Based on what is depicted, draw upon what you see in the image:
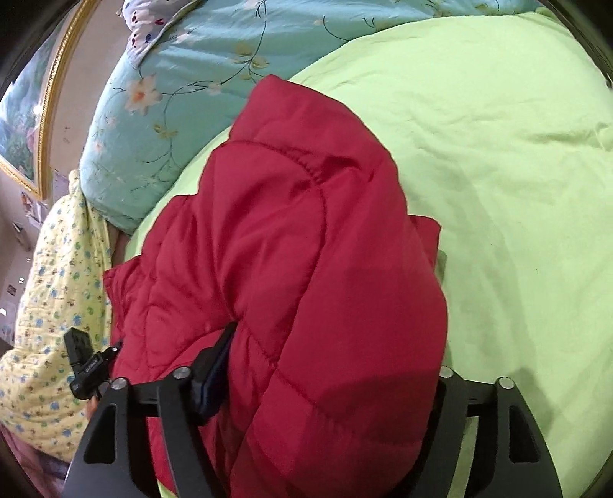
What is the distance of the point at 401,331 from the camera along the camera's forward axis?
6.6 centimetres

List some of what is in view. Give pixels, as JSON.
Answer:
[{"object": "yellow flowered cloth", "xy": [54, 299]}]

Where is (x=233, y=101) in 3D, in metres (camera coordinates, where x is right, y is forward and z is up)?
(-0.157, 0.381, 0.329)

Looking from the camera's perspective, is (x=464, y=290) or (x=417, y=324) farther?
(x=464, y=290)

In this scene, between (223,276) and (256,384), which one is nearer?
(256,384)

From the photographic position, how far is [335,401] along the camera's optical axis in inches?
2.42

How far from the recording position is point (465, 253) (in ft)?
0.401

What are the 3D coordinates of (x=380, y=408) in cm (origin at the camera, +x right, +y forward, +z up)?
(2.1, 5.7, -4.3)

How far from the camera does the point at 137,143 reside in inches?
16.17

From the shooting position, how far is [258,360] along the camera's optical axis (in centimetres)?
8.0

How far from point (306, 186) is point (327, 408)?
81mm

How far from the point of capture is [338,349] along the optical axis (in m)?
0.067

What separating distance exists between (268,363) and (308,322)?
0.023 m

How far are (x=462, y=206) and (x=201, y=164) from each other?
0.508 metres

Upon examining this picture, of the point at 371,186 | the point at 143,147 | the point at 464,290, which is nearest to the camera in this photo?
the point at 371,186

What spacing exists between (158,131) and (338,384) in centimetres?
59.9

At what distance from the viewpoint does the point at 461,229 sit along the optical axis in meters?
0.128

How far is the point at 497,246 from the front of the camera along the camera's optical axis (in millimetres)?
108
